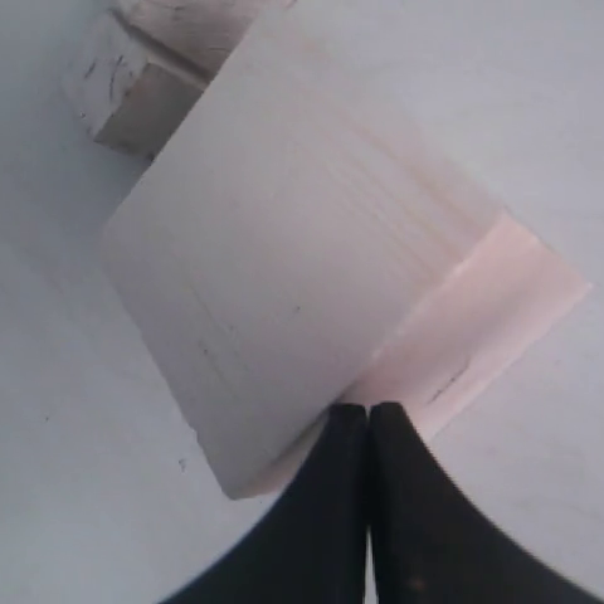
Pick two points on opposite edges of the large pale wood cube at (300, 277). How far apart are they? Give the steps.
True size ≈ 8.3 cm
Endpoints: (178, 401), (433, 145)
Size in the image = sqrt((433 - 178)^2 + (401 - 145)^2) = 361 px
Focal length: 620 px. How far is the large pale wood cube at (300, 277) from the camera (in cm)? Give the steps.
Depth = focal length * true size / size in the image = 620 * 8.3 / 361 = 14.3 cm
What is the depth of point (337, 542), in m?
0.07
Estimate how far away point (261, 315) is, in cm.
13.5
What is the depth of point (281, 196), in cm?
13.7
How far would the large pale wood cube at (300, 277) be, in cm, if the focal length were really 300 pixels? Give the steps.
Depth = focal length * true size / size in the image = 300 * 8.3 / 361 = 6.9 cm
